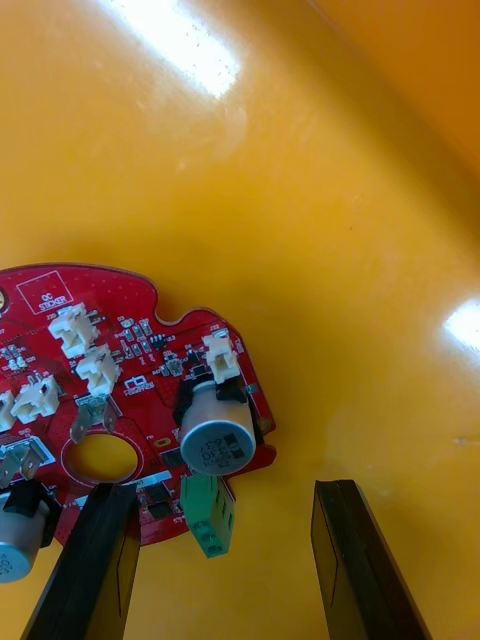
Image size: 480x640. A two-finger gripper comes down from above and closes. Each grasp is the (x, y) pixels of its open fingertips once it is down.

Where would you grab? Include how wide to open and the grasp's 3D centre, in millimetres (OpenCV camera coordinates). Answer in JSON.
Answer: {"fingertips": [[125, 393], [291, 386]], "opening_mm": 38, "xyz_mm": [-5, 18, 91]}

